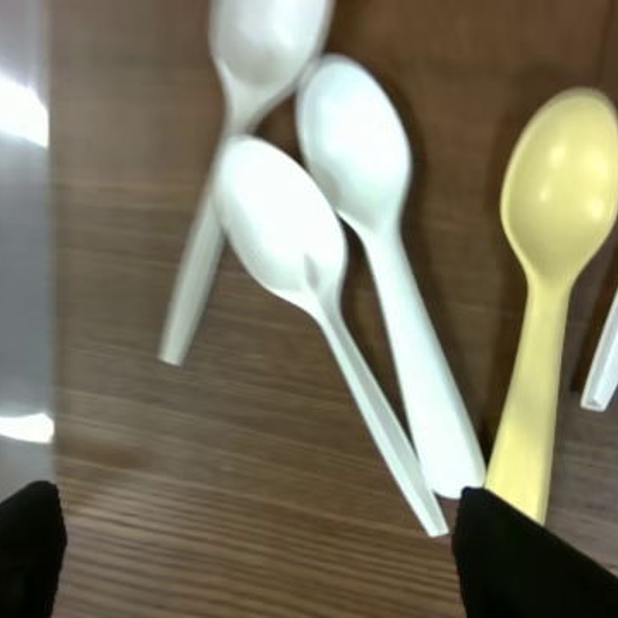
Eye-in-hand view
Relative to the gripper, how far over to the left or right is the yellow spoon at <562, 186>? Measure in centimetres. 9.1 centimetres to the right.
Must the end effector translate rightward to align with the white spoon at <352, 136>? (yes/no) Yes.
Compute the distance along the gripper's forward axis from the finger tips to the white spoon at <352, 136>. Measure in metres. Around 0.115 metres.
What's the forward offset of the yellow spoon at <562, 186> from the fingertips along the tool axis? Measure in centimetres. Around 9.5 centimetres.
